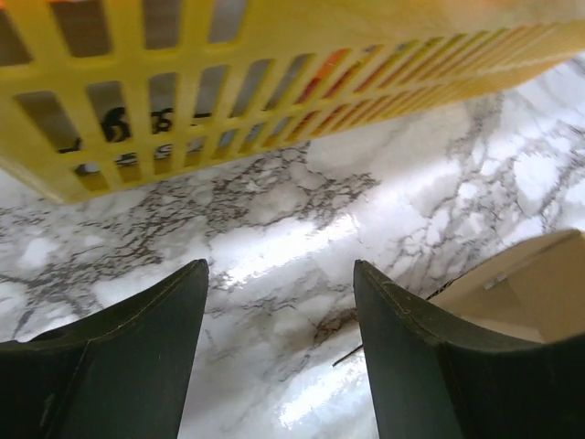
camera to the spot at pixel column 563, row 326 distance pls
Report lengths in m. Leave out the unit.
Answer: 0.168
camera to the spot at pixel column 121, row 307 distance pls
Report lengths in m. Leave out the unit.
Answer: 0.093
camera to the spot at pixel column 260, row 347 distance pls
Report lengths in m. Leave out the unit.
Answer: 0.191
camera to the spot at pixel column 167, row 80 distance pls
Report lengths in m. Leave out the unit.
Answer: 0.107
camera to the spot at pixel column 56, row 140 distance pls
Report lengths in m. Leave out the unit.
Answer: 0.110
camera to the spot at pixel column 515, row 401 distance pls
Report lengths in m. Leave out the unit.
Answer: 0.046
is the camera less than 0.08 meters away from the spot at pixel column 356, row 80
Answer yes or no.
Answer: No
